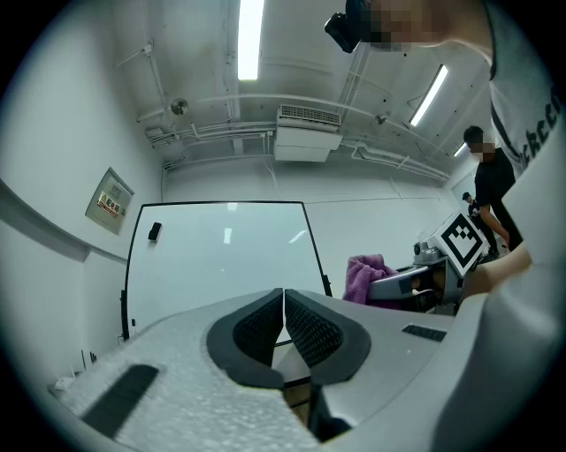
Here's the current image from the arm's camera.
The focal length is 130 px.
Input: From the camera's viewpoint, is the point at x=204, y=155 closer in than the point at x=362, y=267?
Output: no
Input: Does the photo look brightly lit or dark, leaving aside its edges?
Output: Brightly lit
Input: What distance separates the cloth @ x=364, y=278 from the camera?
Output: The camera is separated from the cloth @ x=364, y=278 by 0.16 m.
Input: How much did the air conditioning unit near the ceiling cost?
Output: Can't tell from the photo
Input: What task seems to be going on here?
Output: It's not clear, but someone seems to be holding or setting up a gripper in a room with other people.
